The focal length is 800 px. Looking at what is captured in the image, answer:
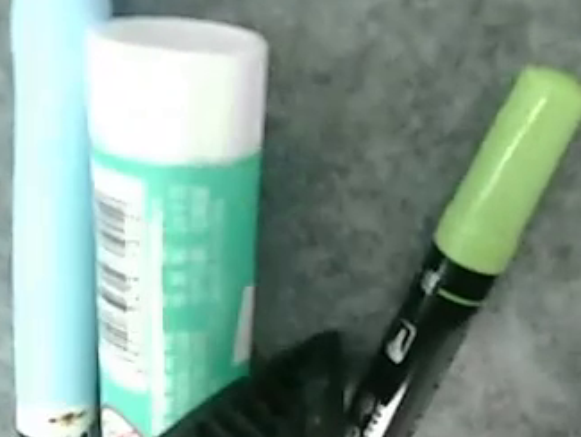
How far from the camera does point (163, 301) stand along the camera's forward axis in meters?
0.097

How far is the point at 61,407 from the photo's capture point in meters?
0.113

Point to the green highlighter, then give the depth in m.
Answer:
[497,187], 0.094 m

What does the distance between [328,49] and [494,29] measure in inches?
0.79

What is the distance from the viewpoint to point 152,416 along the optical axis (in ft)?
0.343

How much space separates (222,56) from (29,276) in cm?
4.1

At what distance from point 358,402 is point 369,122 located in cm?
3.9

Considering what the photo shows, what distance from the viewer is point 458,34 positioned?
94 millimetres

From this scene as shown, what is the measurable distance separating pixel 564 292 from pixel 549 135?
0.025 meters

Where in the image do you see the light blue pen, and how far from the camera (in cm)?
(50, 162), 10.0 cm

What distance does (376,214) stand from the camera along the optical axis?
10.5 centimetres

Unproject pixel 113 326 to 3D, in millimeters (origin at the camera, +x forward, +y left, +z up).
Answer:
(102, 21, -13)

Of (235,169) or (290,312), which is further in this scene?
(290,312)

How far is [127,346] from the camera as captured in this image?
0.102m

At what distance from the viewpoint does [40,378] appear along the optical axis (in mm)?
111

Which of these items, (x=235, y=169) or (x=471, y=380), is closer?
(x=235, y=169)

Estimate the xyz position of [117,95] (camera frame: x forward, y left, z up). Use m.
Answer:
(0.089, 0.018, 0.013)

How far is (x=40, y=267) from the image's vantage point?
0.346ft

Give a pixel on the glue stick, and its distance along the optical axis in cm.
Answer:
(168, 215), 9.2 cm
